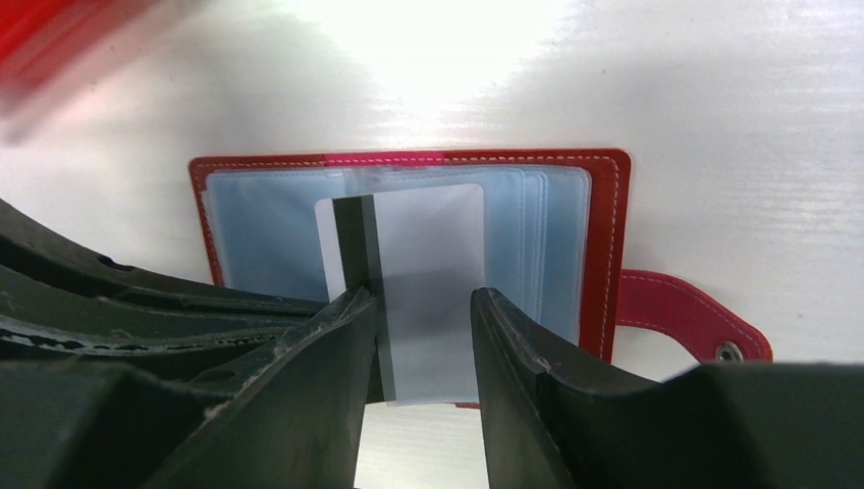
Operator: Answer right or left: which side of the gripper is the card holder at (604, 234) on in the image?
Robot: right
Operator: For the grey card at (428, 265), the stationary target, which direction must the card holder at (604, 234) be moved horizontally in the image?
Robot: left
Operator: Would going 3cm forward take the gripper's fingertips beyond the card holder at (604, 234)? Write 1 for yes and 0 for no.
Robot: 1
